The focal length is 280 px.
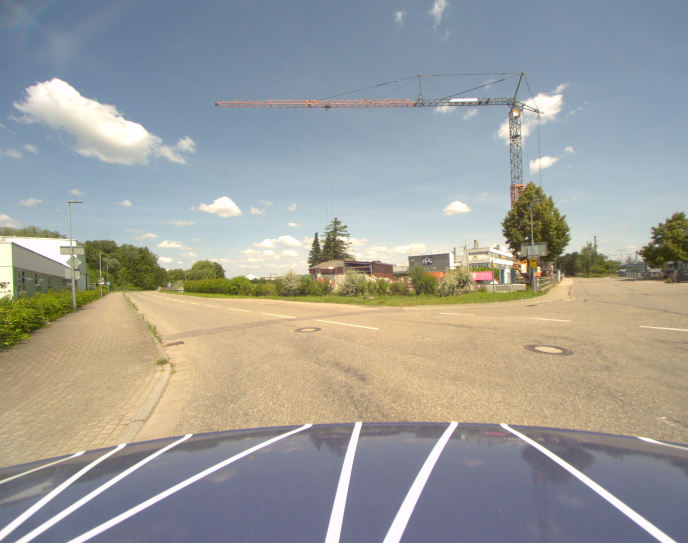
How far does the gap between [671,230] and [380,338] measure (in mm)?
56036

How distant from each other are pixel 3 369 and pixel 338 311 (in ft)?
36.5

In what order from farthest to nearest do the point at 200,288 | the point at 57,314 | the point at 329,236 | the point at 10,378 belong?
the point at 329,236 > the point at 200,288 > the point at 57,314 > the point at 10,378

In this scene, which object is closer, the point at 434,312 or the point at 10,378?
the point at 10,378

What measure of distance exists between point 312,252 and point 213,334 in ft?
229

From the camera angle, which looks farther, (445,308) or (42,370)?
(445,308)

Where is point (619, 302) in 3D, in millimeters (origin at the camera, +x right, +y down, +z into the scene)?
(14050, 1577, 13598)

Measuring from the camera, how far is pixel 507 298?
656 inches

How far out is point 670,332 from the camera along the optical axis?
261 inches

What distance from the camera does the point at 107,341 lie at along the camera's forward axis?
8.26 m

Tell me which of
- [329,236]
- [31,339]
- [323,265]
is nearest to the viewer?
[31,339]

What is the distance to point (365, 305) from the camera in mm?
17422

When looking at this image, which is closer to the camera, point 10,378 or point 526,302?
point 10,378

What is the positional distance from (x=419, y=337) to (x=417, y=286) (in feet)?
46.7

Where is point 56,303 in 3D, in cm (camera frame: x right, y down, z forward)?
(-1341, 154, 1398)

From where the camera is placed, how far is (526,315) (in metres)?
10.9

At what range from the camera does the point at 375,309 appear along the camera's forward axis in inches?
635

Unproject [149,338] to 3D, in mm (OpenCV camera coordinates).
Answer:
(-5763, 2012, 8693)

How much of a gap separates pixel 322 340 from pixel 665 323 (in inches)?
399

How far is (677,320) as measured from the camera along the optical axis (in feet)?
27.4

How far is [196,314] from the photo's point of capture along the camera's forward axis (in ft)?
51.3

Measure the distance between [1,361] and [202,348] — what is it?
12.1ft

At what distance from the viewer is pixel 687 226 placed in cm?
3814
